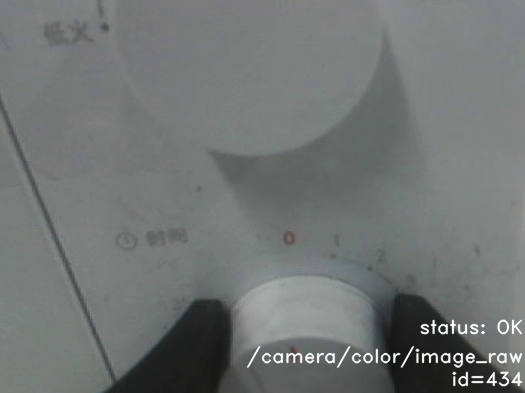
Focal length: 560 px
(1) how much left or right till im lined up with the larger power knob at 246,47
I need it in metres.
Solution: Approximately 0.008 metres to the left.
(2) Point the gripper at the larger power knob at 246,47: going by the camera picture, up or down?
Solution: Head up to aim at the larger power knob at 246,47.
